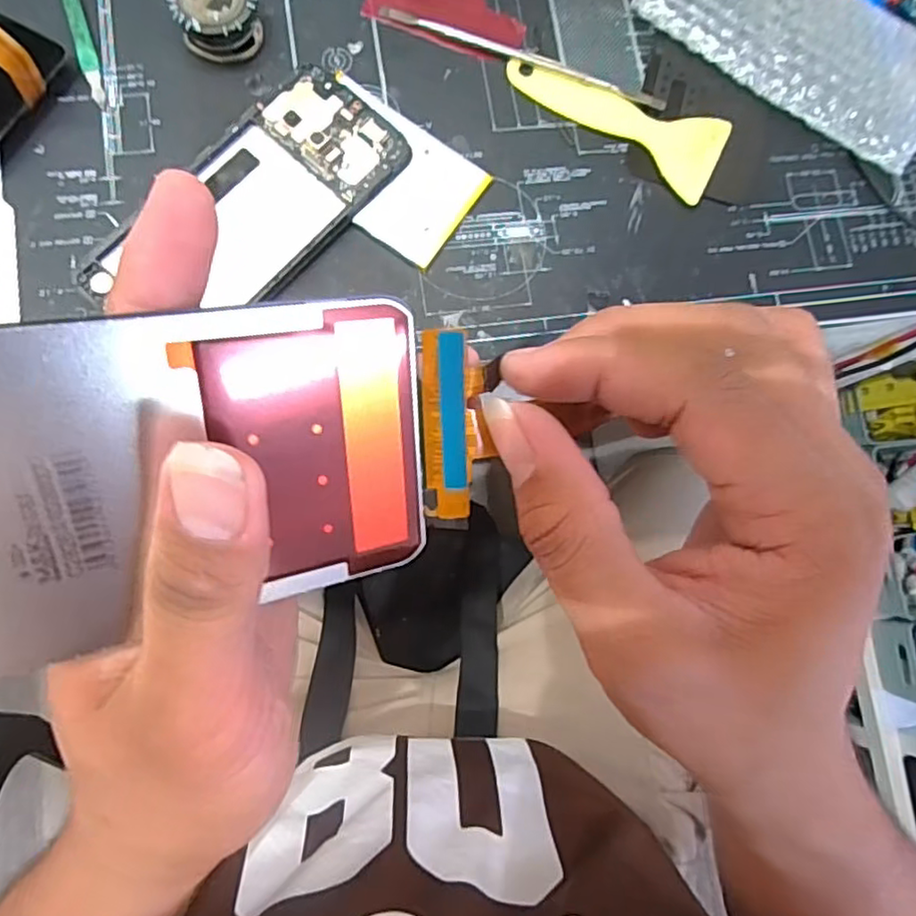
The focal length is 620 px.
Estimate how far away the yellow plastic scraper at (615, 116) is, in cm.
33.7
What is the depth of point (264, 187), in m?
0.297
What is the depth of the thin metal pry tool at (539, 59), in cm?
33.8
